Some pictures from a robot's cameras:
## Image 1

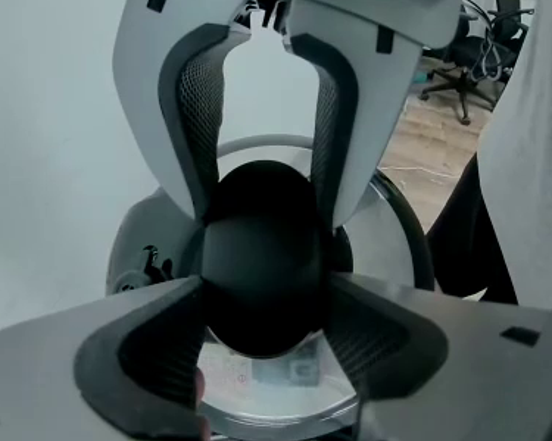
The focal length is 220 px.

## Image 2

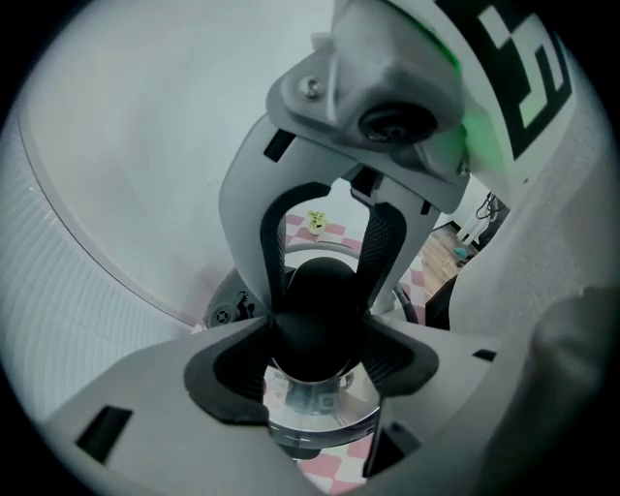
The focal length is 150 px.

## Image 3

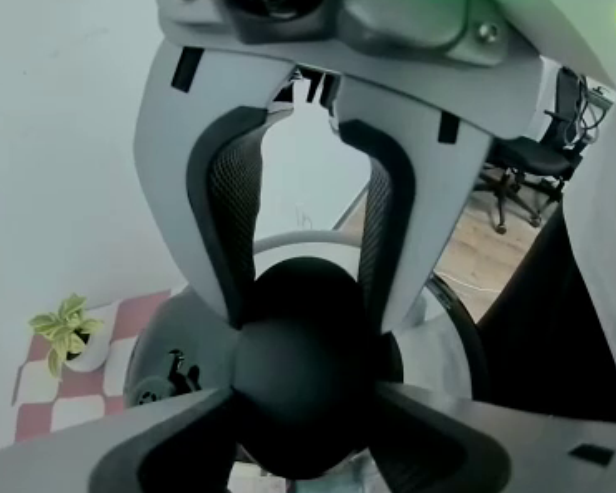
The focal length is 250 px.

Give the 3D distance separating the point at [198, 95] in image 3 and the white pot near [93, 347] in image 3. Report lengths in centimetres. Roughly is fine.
30 cm

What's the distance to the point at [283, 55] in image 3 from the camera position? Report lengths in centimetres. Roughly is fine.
7 cm

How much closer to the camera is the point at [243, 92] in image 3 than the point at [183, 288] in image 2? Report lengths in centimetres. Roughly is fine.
40 cm

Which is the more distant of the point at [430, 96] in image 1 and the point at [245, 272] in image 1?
The point at [430, 96] in image 1

